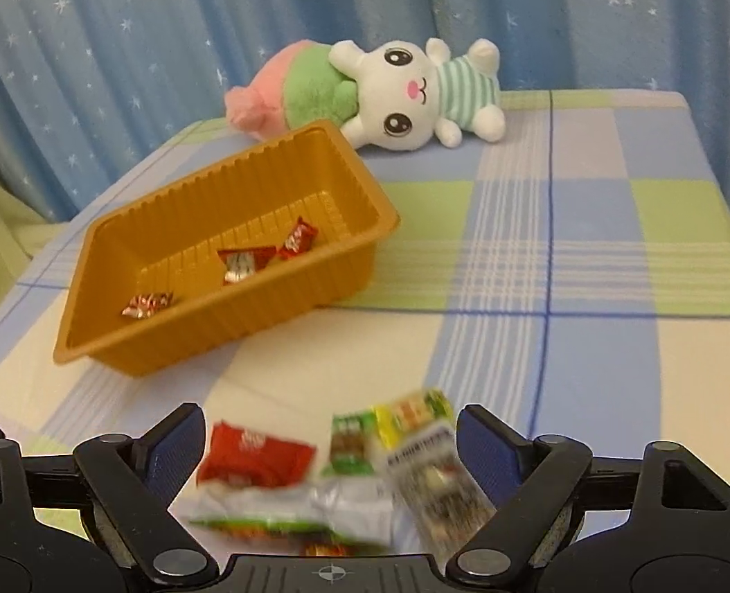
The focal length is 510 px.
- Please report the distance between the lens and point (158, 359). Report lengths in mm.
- approx. 380 mm
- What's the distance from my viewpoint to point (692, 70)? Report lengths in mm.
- approx. 583 mm
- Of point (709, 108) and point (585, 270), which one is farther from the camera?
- point (709, 108)
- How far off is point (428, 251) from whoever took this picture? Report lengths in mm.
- approx. 418 mm
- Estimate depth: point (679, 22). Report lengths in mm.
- approx. 513 mm
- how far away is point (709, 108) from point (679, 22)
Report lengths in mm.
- approx. 178 mm
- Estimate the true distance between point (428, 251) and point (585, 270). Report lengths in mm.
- approx. 128 mm
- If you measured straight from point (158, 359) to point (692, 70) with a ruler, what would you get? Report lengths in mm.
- approx. 760 mm
